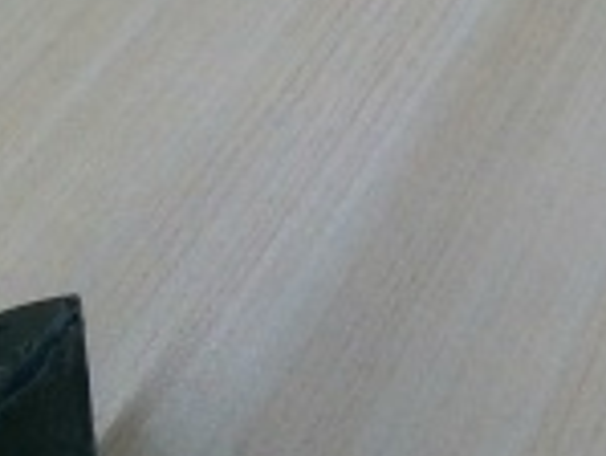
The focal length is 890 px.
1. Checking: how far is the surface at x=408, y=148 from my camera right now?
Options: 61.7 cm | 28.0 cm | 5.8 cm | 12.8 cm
12.8 cm
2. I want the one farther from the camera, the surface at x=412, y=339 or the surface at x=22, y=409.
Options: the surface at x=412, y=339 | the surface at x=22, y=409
the surface at x=412, y=339
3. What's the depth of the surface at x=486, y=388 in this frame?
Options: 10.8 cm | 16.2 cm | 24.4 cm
10.8 cm
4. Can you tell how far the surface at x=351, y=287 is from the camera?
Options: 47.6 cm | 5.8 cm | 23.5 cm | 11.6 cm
11.6 cm
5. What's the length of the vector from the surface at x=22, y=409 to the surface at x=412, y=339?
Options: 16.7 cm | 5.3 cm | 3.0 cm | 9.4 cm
5.3 cm
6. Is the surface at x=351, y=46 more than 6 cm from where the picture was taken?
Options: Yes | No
Yes
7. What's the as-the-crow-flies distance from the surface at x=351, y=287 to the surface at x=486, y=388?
2.2 cm
